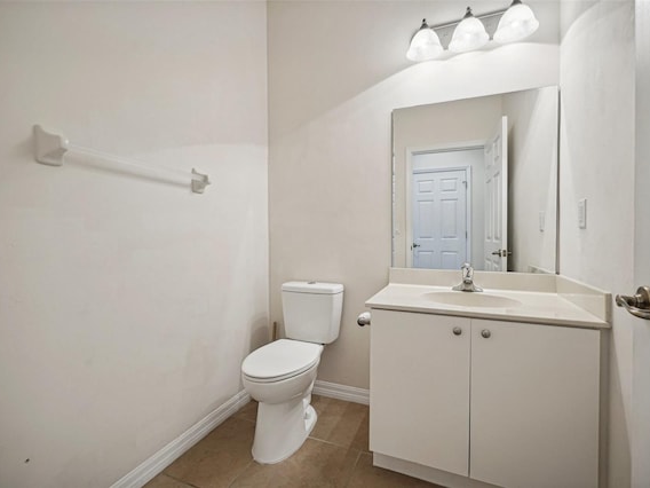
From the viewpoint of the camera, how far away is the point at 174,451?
1434 mm

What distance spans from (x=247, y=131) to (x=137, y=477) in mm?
1856

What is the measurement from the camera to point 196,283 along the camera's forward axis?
62.0 inches

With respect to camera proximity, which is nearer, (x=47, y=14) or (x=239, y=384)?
(x=47, y=14)

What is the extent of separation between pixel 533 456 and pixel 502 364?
338 millimetres

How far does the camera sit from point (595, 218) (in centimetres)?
103

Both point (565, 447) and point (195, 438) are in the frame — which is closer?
point (565, 447)

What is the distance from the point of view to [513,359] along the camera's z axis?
107 centimetres

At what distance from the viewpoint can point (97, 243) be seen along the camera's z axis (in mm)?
1143

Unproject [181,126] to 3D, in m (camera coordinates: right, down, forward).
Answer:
(-0.70, -0.58, 1.48)

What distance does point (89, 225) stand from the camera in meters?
1.12

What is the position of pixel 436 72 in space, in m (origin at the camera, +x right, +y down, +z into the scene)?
(0.64, -0.98, 1.65)

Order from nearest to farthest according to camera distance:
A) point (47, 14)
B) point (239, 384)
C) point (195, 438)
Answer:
point (47, 14) → point (195, 438) → point (239, 384)

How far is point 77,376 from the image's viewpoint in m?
1.09

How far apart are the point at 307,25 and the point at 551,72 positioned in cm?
150

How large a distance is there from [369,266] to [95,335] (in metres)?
1.35

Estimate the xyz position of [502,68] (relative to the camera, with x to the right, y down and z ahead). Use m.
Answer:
(0.94, -0.92, 1.50)

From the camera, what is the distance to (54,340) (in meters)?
1.03

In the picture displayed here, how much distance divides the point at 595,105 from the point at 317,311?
1.59 m

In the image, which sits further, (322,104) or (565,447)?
(322,104)

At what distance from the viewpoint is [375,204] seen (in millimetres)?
1814

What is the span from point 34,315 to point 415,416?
1425 mm

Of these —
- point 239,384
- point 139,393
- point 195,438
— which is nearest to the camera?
point 139,393
